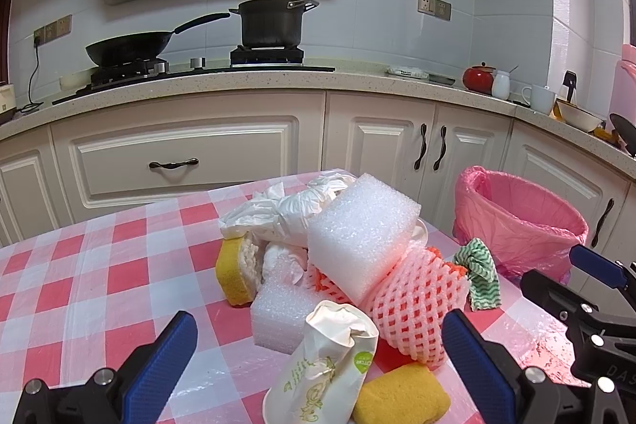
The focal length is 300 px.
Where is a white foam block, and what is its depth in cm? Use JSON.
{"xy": [362, 232], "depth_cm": 18.3}
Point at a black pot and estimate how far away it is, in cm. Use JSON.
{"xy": [271, 22], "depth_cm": 68.9}
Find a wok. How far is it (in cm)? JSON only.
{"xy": [143, 46], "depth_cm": 64.6}
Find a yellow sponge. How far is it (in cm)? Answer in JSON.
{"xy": [402, 401], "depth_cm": 17.3}
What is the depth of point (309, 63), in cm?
105.0
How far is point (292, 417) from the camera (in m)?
0.161
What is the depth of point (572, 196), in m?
0.554
